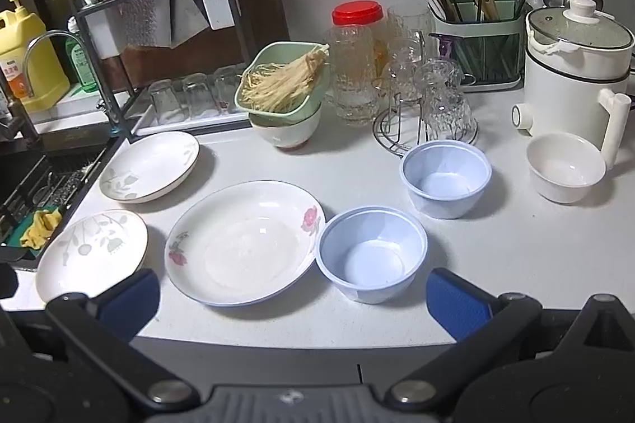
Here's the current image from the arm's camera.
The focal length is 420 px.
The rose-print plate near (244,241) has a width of 0.200 m.
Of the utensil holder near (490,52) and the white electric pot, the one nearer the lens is the white electric pot.
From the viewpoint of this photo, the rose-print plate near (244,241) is 0.517 m away.
